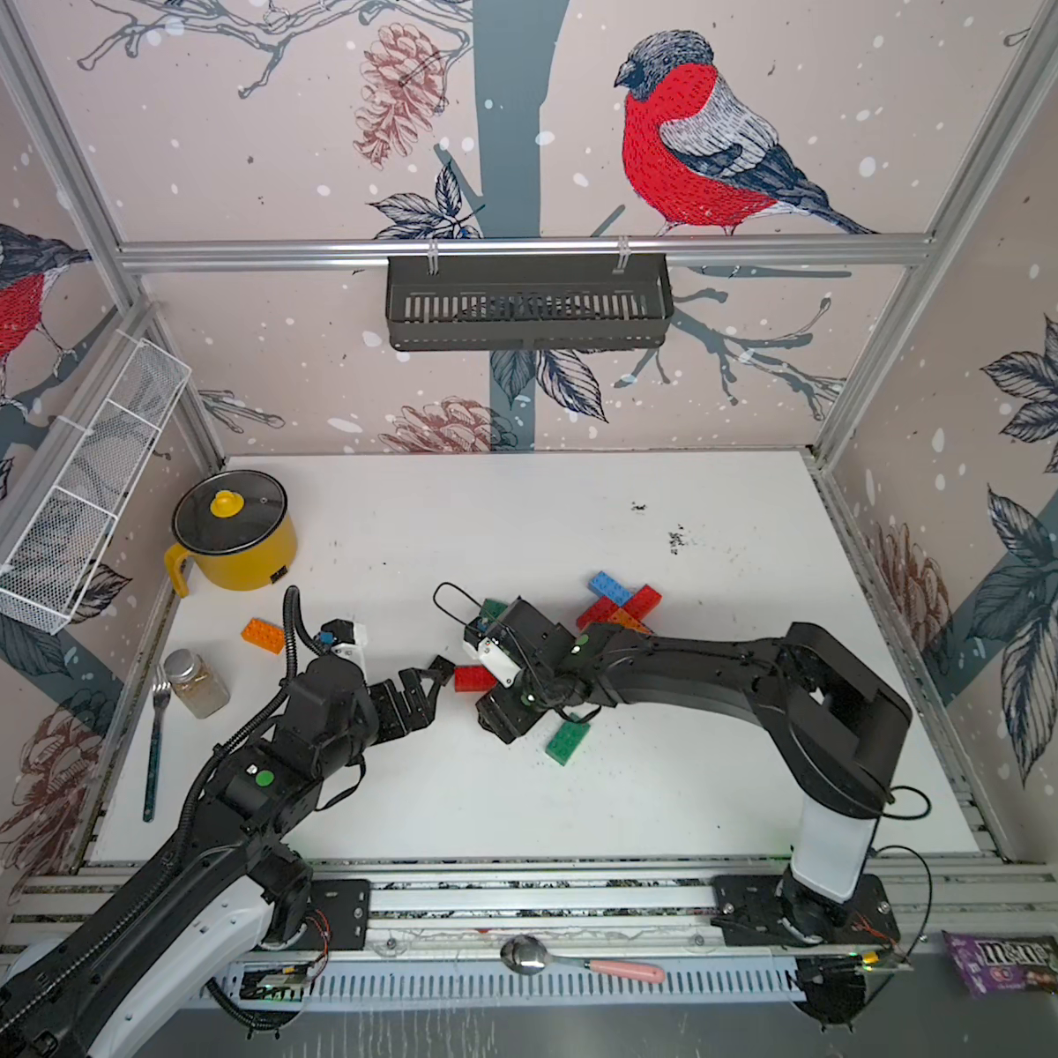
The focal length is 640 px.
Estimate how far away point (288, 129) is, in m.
0.857
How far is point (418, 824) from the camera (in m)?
0.820
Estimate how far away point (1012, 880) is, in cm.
78.2
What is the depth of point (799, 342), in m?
1.090
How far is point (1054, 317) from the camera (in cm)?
72.9
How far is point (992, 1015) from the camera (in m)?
0.690
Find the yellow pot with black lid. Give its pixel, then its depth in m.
(236, 529), 0.981 m
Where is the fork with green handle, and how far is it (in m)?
(161, 694), 0.921 m
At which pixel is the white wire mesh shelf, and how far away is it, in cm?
(95, 467), 90.2 cm
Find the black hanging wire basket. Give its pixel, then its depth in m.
(484, 301), 1.078 m
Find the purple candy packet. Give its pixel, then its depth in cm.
(984, 964), 69.7 cm
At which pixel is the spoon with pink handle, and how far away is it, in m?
(524, 955), 0.734 m
